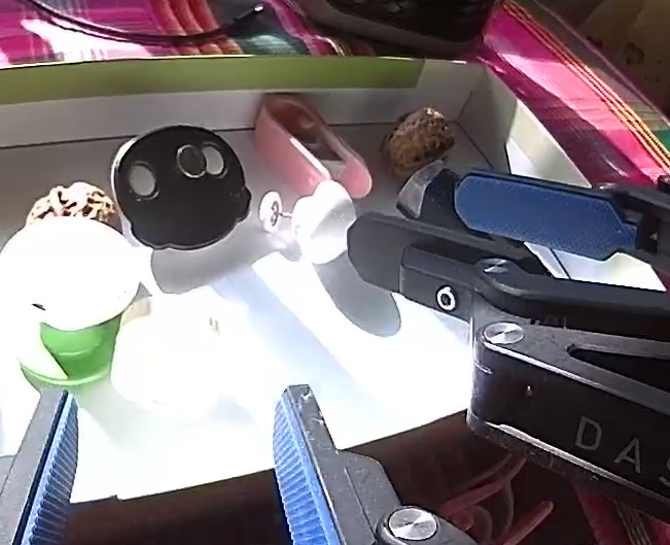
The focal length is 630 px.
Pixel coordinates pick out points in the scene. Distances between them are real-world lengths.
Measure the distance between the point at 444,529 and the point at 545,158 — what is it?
0.684 ft

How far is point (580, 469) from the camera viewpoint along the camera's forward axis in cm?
9.2

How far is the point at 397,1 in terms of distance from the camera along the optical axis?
0.31 meters

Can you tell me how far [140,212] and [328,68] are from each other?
0.328 ft

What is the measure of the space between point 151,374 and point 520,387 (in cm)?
9.7

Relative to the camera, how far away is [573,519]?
18.7cm

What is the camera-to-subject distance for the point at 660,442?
0.08 m

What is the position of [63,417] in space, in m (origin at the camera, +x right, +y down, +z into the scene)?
(-0.047, 0.026, 0.103)

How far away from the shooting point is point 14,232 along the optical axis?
0.18 m

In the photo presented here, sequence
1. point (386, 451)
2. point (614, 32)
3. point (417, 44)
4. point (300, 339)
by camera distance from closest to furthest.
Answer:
point (386, 451) → point (300, 339) → point (417, 44) → point (614, 32)

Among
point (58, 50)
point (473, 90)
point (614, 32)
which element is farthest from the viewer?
point (614, 32)

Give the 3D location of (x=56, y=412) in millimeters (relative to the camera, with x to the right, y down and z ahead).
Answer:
(-48, 25, 102)

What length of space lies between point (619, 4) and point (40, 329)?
899 mm

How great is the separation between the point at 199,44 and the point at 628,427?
258mm

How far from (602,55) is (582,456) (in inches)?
18.22

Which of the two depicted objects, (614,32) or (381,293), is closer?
(381,293)

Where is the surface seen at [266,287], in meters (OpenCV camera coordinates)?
(-0.022, 0.005, 0.201)

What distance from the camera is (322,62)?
236mm

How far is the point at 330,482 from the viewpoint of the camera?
3.64 inches

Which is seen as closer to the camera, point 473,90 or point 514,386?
point 514,386

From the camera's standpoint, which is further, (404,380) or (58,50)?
(58,50)

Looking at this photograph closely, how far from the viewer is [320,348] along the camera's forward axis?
0.633 feet

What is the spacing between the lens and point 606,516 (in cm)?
19.2
